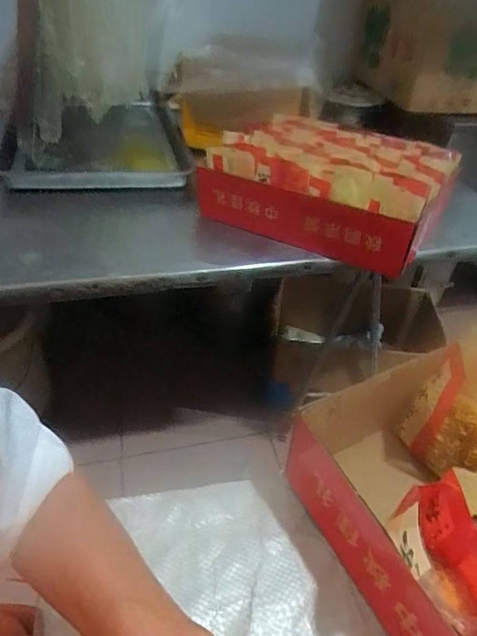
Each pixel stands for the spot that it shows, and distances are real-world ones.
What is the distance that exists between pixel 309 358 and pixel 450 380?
81.5 centimetres

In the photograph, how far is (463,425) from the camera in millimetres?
404

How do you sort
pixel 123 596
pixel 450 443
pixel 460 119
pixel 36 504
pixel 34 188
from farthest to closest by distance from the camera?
pixel 460 119 > pixel 34 188 > pixel 450 443 > pixel 36 504 > pixel 123 596

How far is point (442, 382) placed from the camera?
1.351ft

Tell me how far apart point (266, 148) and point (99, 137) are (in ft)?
2.156

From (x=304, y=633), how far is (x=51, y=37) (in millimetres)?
1066

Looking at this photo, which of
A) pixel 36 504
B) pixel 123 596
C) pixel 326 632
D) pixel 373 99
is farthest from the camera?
pixel 373 99

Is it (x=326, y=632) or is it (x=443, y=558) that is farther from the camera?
(x=326, y=632)

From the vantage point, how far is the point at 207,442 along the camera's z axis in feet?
4.111

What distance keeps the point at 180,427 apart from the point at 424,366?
968mm

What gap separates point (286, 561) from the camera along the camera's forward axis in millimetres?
382

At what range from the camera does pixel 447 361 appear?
0.416 metres

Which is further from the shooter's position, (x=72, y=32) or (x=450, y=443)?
(x=72, y=32)

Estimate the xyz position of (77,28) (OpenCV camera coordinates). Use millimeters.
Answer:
(-307, -554, 874)

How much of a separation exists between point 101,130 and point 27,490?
48.12 inches

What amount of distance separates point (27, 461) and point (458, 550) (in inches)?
11.45

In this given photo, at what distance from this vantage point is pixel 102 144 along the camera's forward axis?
4.244 feet

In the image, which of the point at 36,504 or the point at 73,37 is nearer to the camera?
the point at 36,504

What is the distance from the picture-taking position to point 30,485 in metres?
0.290

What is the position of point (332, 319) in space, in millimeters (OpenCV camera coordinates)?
(292, 4, 1384)

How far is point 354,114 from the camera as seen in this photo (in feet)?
4.518

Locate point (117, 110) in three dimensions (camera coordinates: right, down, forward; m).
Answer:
(-0.342, -0.592, 1.295)

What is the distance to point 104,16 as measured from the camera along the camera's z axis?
88.7 cm
